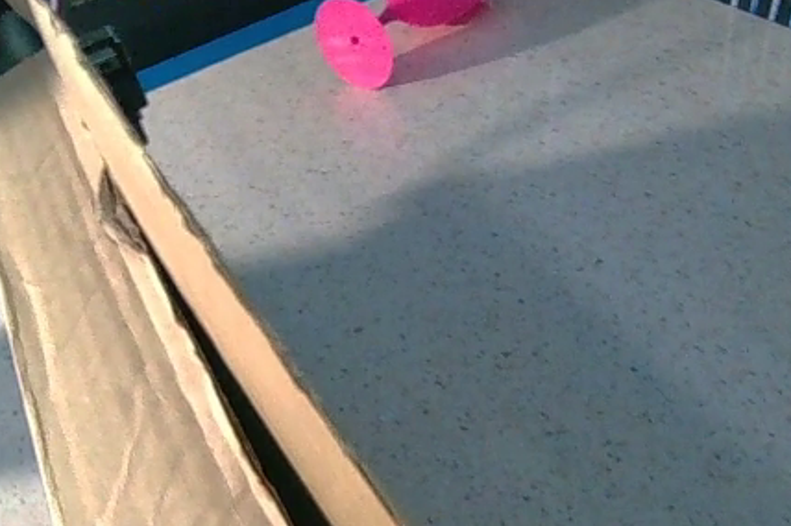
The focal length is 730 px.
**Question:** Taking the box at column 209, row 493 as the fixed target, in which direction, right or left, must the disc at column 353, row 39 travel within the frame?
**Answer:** left

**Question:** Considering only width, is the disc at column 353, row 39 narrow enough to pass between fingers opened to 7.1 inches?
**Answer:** Yes

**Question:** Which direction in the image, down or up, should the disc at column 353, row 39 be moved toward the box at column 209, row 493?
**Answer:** down

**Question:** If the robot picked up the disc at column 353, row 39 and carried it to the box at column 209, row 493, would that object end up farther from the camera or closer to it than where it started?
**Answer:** closer

